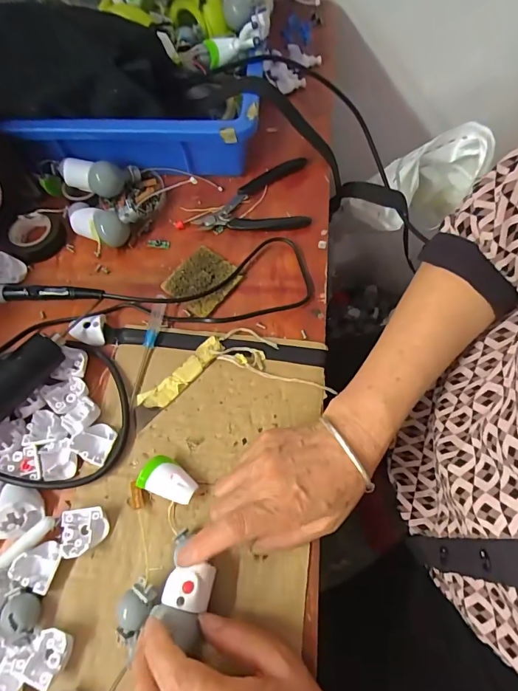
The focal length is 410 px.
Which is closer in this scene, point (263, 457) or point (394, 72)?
point (263, 457)

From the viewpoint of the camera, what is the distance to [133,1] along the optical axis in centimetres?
50.2

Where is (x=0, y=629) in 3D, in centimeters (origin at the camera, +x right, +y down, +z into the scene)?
(-18.5, 20.3, 29.5)

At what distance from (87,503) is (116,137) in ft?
1.164

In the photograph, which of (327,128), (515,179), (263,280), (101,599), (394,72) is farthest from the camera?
(394,72)

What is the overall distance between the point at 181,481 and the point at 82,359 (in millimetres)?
150

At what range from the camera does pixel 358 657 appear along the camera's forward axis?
0.403 m

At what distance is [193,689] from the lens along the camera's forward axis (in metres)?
0.225

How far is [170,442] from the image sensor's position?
35.2 centimetres

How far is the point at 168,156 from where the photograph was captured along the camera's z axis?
1.465 feet

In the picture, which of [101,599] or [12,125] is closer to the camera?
[101,599]

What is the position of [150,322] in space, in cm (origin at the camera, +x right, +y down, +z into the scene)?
(-10.7, -2.3, 40.3)

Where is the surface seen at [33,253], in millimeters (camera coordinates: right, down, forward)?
(-243, -99, 444)

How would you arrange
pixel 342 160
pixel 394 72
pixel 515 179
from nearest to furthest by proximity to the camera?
pixel 515 179 < pixel 342 160 < pixel 394 72

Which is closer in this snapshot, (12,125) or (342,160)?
(12,125)

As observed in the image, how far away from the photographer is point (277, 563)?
311 mm

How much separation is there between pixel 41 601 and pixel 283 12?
29.26 inches

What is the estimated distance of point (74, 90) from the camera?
0.435 m

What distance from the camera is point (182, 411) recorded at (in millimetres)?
360

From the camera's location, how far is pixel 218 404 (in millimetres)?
363

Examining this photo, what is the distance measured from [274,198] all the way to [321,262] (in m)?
0.099

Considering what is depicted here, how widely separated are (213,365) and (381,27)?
66.7 cm

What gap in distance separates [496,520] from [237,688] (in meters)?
0.175
